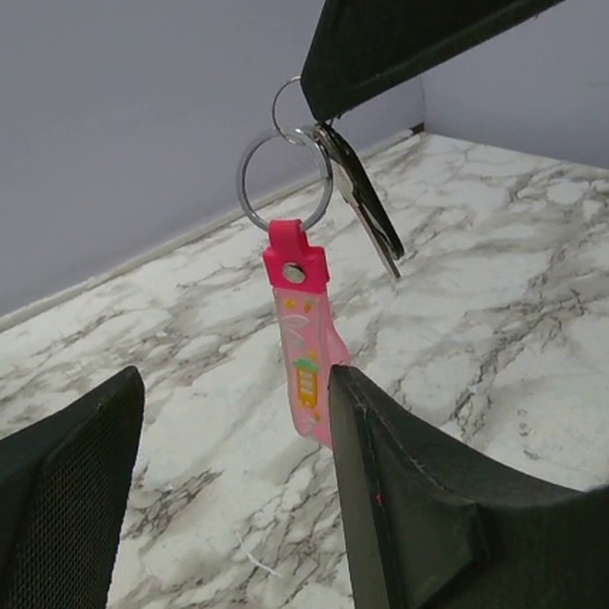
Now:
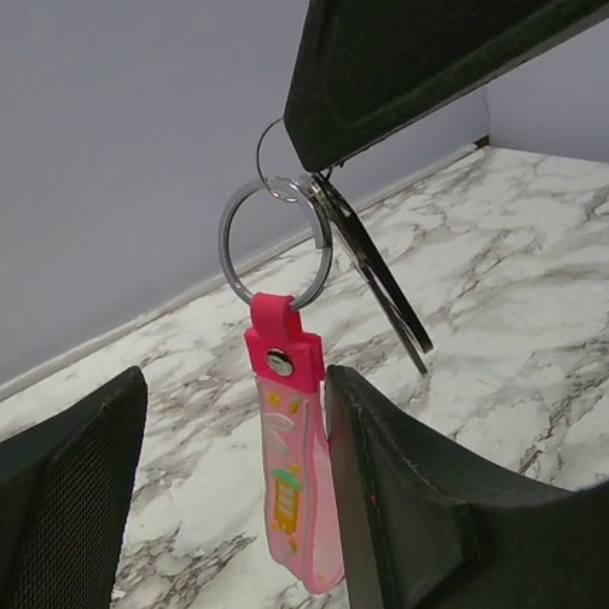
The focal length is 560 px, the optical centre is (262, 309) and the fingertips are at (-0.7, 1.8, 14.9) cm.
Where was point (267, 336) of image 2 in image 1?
[283, 253]
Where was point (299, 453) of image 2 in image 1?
[315, 342]
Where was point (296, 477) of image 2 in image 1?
[314, 362]
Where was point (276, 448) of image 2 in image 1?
[295, 343]
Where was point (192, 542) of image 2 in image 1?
[161, 479]
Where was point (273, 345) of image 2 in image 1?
[289, 259]
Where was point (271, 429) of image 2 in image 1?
[289, 328]
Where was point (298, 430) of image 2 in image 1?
[312, 324]
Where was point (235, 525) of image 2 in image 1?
[201, 463]
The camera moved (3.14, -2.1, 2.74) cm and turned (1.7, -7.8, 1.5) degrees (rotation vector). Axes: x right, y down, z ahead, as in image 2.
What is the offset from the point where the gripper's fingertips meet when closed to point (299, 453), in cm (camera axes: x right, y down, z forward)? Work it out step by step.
Same point in image 1: (315, 342)
Lens distortion: small
Corrected for the turn = (315, 342) rotated by (-1.7, 7.8, -1.5) degrees = (395, 357)
Shift in x = 395 - 299 = 96 px
Pixels from centre = 395 - 262 = 133 px
Depth = (focal length × move right - pixels from centre × move ahead) / shift = (560 × 3.14 - 133 × 2.74) / 96 = (1758.4 - 364.42) / 96 = 1393.98 / 96 = 14.5 cm
Right of the camera = (x - centre x) × depth / focal length = (299 - 262) × 14.5 / 560 = 1.0 cm
Down from the camera = (y - centre y) × depth / focal length = (453 - 309) × 14.5 / 560 = 3.7 cm
Offset = (right, down, depth) - fingertips = (1.0, 3.7, 14.5) - (-0.7, 1.8, 14.9) = (1.7, 1.9, -0.4) cm
Between the fingers? yes
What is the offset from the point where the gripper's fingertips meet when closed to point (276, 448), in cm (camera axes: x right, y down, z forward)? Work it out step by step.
Same point in image 1: (295, 343)
Lens distortion: small
Corrected for the turn = (295, 343) rotated by (-1.7, 7.8, -1.5) degrees = (374, 359)
Shift in x = 374 - 276 = 98 px
Pixels from centre = 374 - 262 = 112 px
Depth = (focal length × move right - pixels from centre × move ahead) / shift = (560 × 3.14 - 112 × 2.74) / 98 = (1758.4 - 306.88) / 98 = 1451.52 / 98 = 14.8 cm
Right of the camera = (x - centre x) × depth / focal length = (276 - 262) × 14.8 / 560 = 0.4 cm
Down from the camera = (y - centre y) × depth / focal length = (448 - 309) × 14.8 / 560 = 3.7 cm
Offset = (right, down, depth) - fingertips = (0.4, 3.7, 14.8) - (-0.7, 1.8, 14.9) = (1.1, 1.9, -0.1) cm
Between the fingers? maybe
